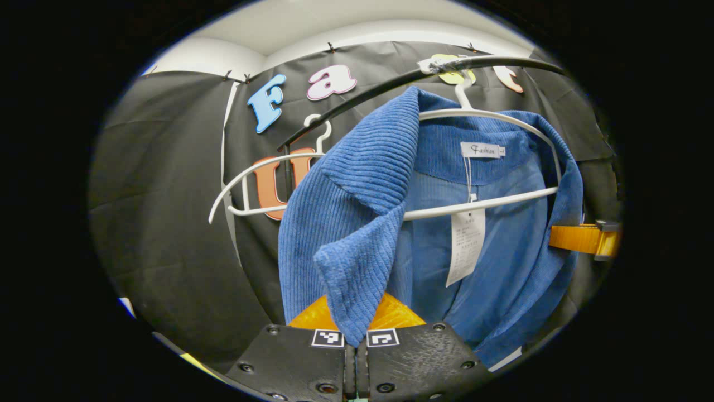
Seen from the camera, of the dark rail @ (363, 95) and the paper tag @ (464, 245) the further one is the dark rail.
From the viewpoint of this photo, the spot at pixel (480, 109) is 44 centimeters away.
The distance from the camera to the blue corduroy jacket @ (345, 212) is 12 centimeters.
